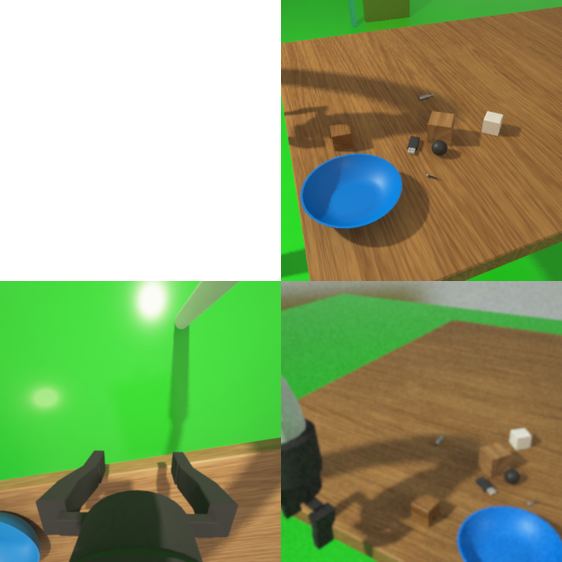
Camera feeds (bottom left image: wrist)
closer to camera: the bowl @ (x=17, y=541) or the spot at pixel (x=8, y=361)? the bowl @ (x=17, y=541)
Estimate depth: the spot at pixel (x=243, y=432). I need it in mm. 1152 mm
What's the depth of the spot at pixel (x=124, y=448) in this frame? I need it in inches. 47.3 in
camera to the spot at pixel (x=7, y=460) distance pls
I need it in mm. 1241 mm
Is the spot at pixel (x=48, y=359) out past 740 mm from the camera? yes
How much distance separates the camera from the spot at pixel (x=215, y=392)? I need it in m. 1.042 m
